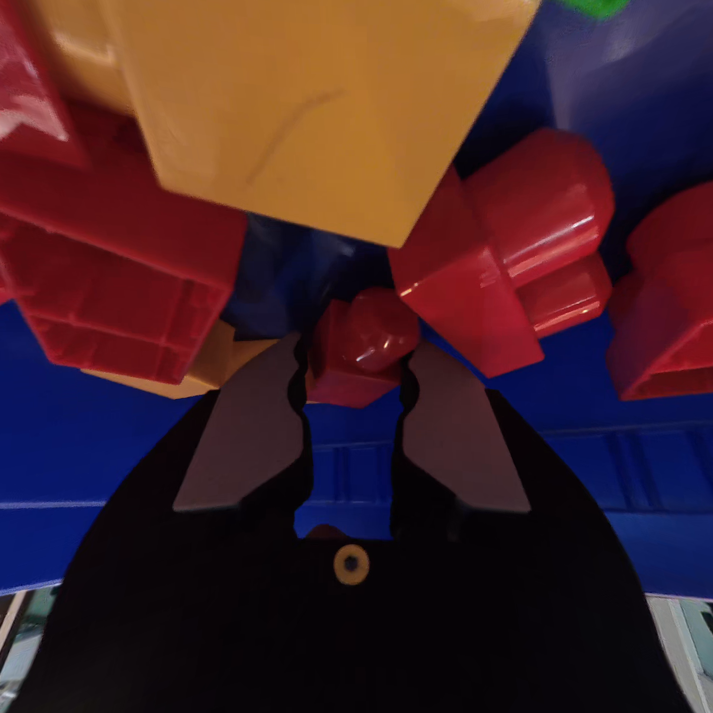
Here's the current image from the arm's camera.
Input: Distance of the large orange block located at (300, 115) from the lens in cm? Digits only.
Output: 3.4
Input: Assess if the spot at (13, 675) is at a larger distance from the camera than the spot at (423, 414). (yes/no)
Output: yes
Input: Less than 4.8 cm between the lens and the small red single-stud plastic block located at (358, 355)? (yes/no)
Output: no
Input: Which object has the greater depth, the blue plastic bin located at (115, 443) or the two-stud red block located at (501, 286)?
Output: blue plastic bin
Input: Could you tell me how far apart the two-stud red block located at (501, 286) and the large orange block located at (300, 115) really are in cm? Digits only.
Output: 4.6
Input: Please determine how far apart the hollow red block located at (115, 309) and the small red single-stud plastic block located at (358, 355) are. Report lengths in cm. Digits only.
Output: 6.6
